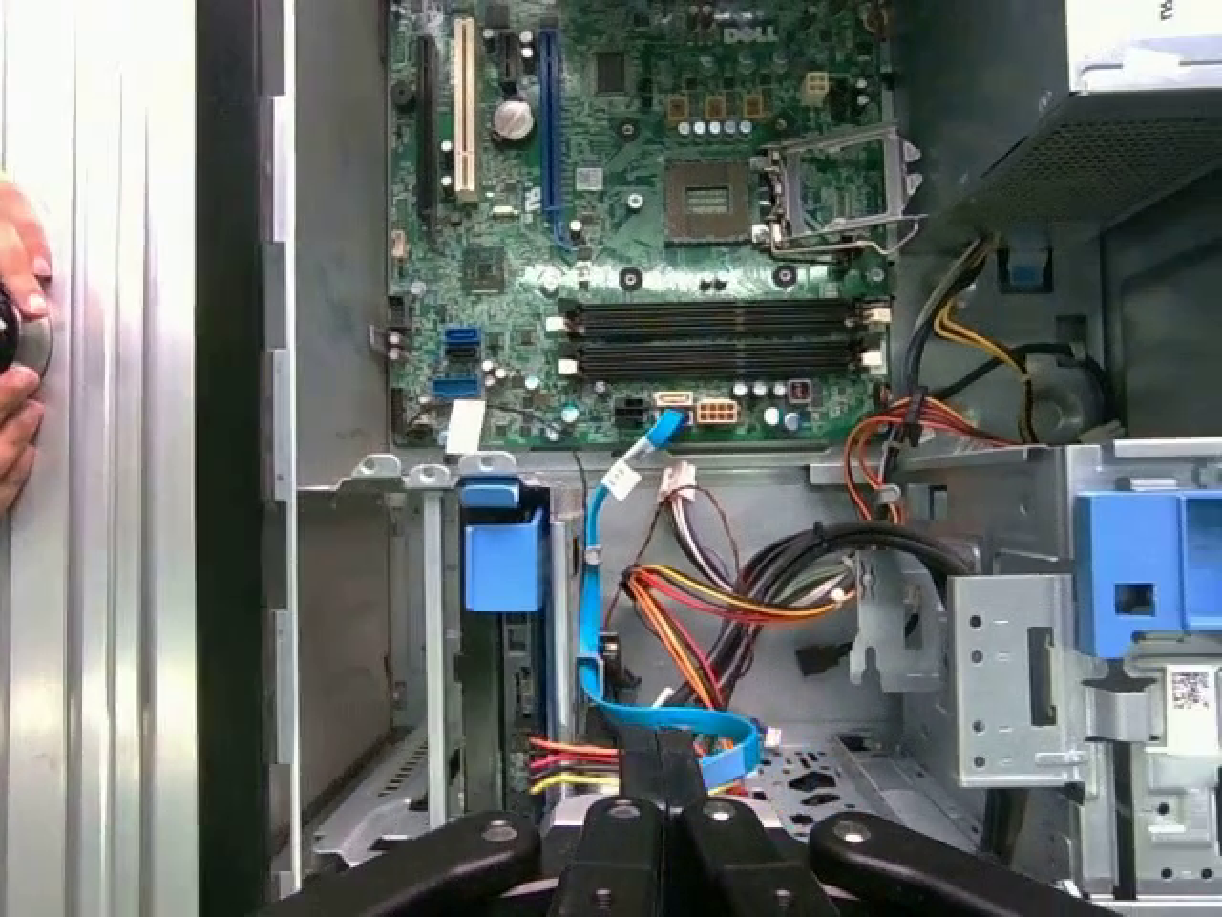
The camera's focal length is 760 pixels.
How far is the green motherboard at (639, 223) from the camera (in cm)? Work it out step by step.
Physical size ≈ 24.3 cm
Edges: (392, 223), (896, 223)
Size in pixels = 896 - 392 = 504 px
Depth = focal length × physical size / size in pixels = 760 × 24.3 / 504 = 36.6 cm
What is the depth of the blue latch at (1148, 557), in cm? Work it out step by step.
Physical size ≈ 3.8 cm
Edges: (1148, 493), (1148, 631)
Size in pixels = 631 - 493 = 138 px
Depth = focal length × physical size / size in pixels = 760 × 3.8 / 138 = 20.9 cm
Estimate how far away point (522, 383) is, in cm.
37.1
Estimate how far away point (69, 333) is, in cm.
40.1
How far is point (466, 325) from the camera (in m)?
0.373
